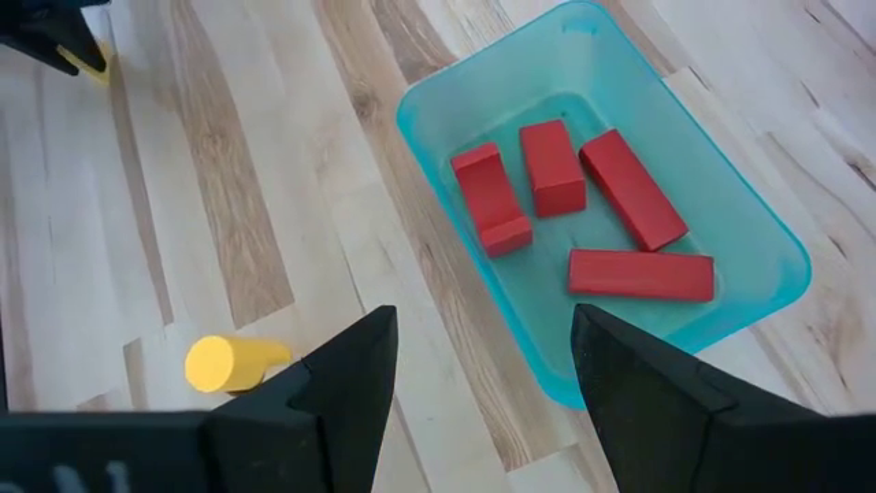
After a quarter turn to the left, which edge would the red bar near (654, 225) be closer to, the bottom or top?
Top.
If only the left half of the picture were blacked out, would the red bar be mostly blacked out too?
No.
